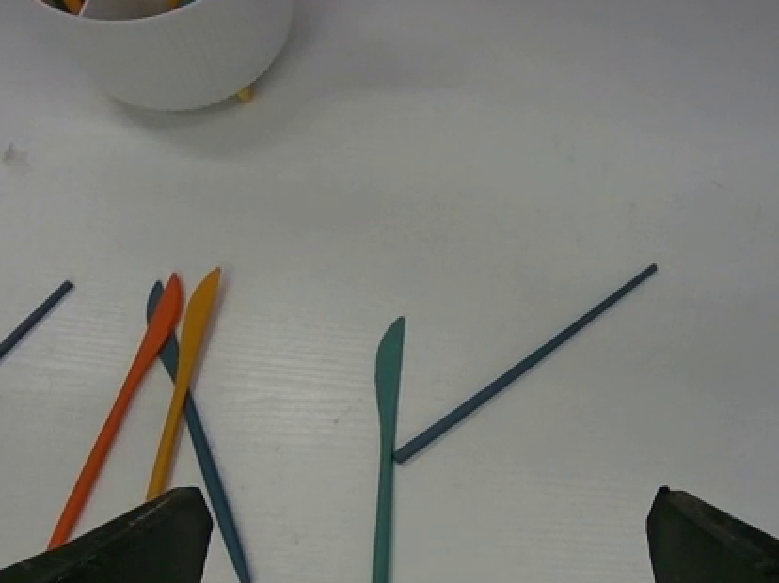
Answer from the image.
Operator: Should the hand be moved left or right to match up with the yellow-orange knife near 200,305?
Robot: left
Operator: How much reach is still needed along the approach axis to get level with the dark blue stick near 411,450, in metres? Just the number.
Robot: 0.163
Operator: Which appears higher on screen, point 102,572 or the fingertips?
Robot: the fingertips
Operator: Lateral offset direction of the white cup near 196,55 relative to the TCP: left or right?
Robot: left
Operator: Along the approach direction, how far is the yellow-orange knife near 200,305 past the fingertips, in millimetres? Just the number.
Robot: 238
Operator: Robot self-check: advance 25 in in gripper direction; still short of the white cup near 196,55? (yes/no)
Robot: no
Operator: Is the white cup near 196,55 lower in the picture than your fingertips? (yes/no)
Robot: no
